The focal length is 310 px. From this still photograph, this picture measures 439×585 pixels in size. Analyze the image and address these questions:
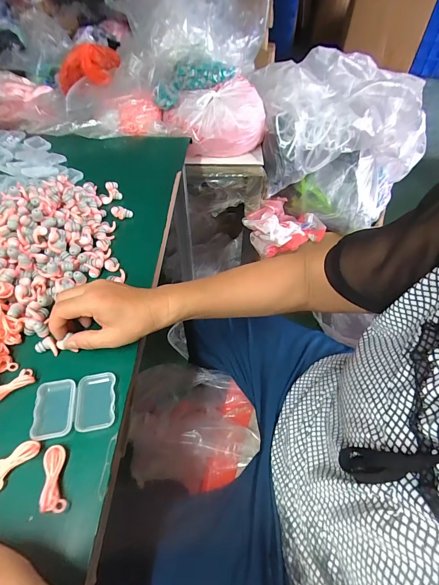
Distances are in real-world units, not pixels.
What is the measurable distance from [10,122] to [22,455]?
2.661 feet

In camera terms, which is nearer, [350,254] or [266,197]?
[350,254]

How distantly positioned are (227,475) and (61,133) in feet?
2.460

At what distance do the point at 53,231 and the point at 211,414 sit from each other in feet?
1.320

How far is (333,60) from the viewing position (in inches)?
31.25

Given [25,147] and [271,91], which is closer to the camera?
[25,147]

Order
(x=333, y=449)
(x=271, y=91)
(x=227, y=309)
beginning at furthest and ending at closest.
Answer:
(x=271, y=91) → (x=227, y=309) → (x=333, y=449)

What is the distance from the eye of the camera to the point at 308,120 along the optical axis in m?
0.764

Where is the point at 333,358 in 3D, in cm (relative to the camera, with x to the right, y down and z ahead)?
(16.6, 9.6, 45.3)

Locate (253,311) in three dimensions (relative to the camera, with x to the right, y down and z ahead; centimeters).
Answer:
(4.3, 2.4, 39.1)

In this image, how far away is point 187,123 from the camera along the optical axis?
0.725 m

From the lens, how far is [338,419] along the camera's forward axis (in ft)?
1.032

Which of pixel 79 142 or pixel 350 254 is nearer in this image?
pixel 350 254

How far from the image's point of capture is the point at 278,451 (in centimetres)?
37.3

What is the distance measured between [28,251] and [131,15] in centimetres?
98.6

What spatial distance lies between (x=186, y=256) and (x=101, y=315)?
0.687 m

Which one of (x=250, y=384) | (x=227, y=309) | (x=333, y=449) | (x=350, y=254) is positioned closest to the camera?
(x=333, y=449)

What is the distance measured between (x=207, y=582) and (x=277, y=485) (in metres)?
0.126

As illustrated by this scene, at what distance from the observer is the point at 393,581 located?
201 millimetres

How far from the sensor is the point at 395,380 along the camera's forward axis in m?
0.252

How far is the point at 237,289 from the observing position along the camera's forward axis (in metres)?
0.369

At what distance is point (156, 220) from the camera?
1.883 feet

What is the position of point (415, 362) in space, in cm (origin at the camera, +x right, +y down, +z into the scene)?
(15.0, 5.4, 23.9)
